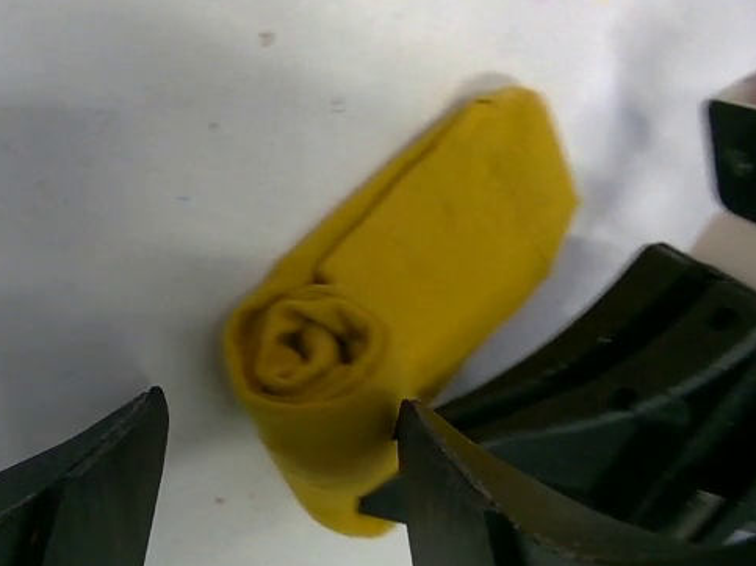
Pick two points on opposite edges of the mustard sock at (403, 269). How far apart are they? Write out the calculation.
True size ≈ 13.4 cm
Opposite edges: (280, 472), (516, 86)
Apparent size = sqrt((516 - 280)^2 + (472 - 86)^2) = 452 px
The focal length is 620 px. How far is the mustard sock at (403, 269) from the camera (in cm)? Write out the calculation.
Distance from the camera = focal length * true size / apparent size = 620 * 13.4 / 452 = 18.4 cm
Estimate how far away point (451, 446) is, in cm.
10.8
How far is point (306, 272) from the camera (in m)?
0.166
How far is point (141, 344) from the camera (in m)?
0.147
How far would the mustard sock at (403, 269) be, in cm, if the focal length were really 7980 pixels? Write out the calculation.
Distance from the camera = focal length * true size / apparent size = 7980 * 13.4 / 452 = 236.6 cm
